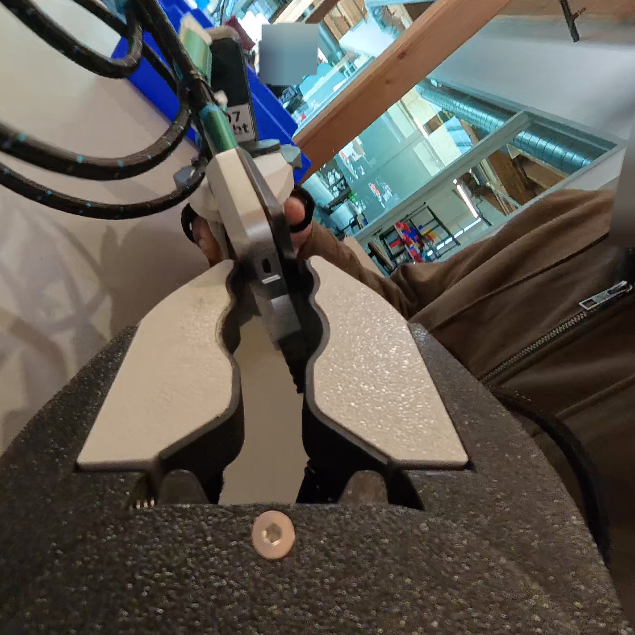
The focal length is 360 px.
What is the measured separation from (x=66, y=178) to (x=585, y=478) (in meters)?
0.401

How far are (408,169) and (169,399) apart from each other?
4.786m

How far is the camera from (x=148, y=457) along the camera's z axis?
2.44 inches

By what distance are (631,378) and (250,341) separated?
0.272 meters

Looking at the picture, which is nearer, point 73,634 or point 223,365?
point 73,634

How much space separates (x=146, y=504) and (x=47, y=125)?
1.022ft

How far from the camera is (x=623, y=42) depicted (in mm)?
2621

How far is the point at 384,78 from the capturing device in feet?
5.179

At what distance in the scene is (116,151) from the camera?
30.0 centimetres

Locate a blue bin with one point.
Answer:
[273, 112]

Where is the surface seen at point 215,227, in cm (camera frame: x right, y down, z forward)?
(-6.4, -5.5, 20.7)

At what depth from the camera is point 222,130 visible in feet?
0.392

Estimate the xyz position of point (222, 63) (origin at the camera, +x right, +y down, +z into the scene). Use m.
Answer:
(-0.072, -0.188, 0.244)

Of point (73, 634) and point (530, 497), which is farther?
point (530, 497)

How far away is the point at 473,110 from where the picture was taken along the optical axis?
386.2 cm

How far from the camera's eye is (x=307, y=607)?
0.151 ft

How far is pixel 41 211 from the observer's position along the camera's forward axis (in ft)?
0.655

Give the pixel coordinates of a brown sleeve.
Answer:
(449, 279)

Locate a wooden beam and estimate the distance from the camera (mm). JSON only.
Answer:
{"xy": [473, 14], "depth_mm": 1483}
